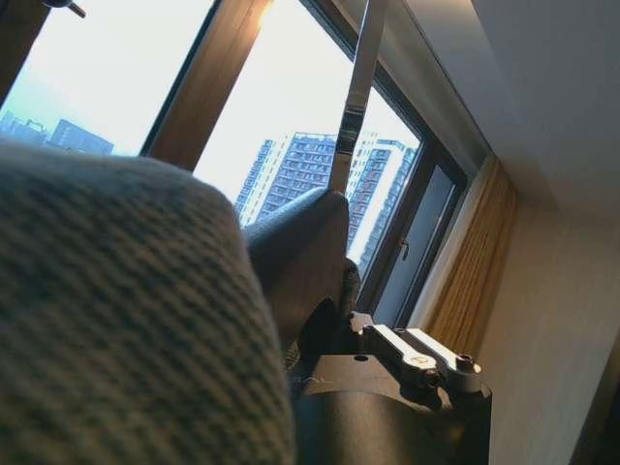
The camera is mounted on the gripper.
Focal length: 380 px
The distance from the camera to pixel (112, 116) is 1107 millimetres.
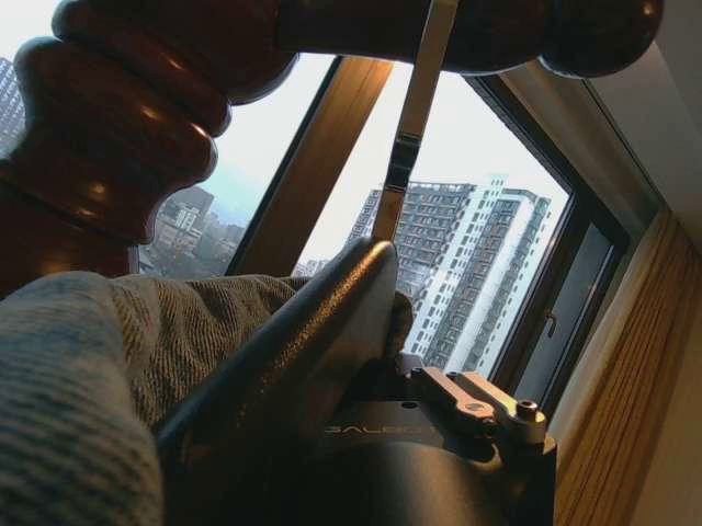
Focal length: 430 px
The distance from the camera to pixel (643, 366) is 1973 millimetres.
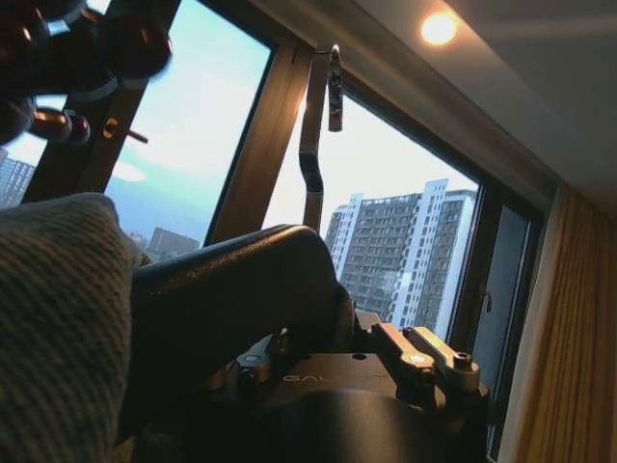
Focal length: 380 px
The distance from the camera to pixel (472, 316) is 1992 millimetres.
